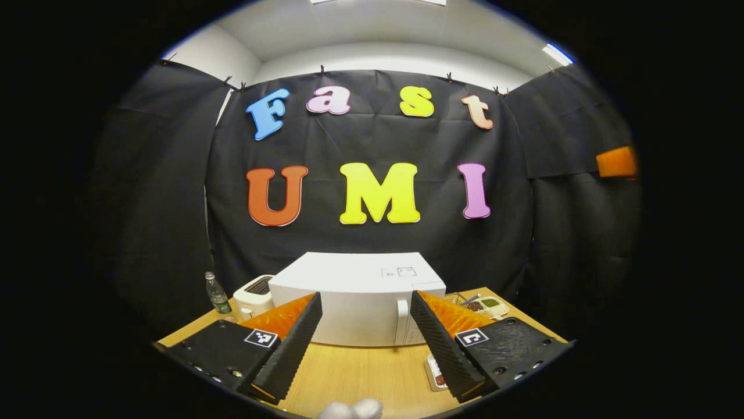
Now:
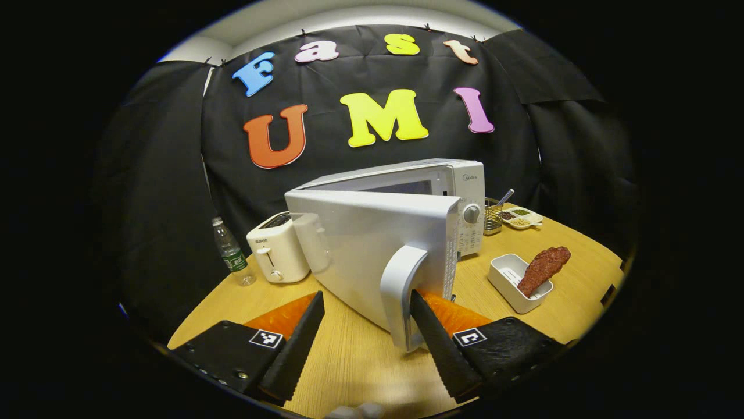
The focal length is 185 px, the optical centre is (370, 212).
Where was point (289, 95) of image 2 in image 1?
[293, 150]
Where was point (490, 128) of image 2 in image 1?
[486, 212]
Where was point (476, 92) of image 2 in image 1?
[482, 168]
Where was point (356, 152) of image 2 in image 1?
[346, 229]
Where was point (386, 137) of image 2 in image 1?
[377, 218]
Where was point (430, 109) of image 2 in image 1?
[428, 189]
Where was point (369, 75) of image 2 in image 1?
[375, 141]
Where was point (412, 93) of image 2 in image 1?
[414, 169]
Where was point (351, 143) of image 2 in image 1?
[342, 219]
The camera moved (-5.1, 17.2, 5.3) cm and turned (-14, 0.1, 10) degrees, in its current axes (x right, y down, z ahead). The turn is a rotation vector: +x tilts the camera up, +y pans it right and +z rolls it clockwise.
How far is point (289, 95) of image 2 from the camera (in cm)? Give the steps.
Match in image 1: (293, 150)
Lens distortion: too large to triangulate
Depth ≈ 60.4 cm
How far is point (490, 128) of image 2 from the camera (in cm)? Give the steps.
Match in image 1: (486, 212)
Lens distortion: too large to triangulate
Depth ≈ 67.9 cm
